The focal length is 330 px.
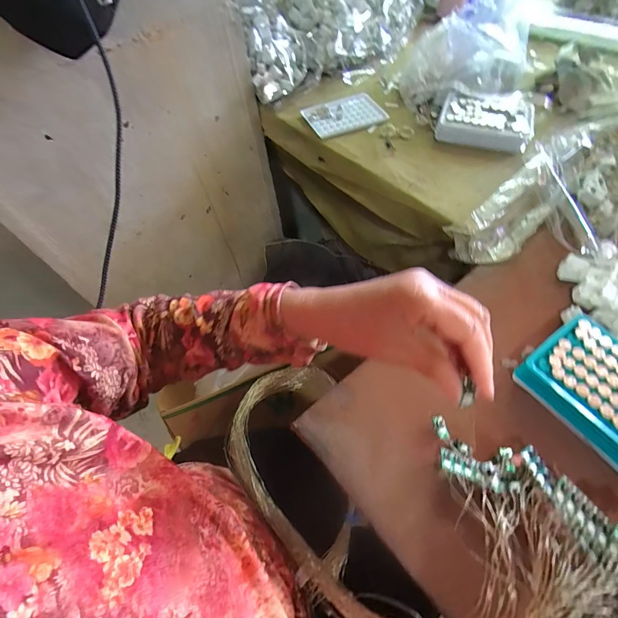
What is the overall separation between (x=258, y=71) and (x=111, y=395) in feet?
2.15

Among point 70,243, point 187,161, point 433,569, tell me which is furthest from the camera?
point 187,161

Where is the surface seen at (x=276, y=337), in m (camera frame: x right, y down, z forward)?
(-0.026, 0.023, 0.265)

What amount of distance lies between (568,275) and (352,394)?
31.9cm

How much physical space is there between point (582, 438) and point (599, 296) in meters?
0.17

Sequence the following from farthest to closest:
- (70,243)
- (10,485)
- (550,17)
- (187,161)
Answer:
1. (550,17)
2. (187,161)
3. (70,243)
4. (10,485)

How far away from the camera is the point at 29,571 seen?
14.4 centimetres

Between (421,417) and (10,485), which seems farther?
(421,417)

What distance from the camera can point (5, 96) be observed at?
37.4 centimetres

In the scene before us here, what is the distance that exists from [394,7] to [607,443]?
2.988 feet

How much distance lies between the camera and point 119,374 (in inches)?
10.46

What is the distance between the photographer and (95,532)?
179 millimetres

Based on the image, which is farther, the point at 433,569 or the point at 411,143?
the point at 411,143

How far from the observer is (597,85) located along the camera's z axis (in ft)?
1.79

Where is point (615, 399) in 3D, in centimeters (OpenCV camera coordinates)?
(28.1, 8.3, 30.3)

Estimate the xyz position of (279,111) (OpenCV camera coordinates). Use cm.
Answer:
(-5.7, -37.6, 62.9)

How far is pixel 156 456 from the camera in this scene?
25.2 cm

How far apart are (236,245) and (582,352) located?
2.263 feet

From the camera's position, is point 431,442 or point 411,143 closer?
point 431,442

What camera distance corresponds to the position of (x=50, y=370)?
0.703 ft

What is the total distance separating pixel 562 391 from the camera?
316 millimetres

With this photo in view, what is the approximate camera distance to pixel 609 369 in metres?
0.32
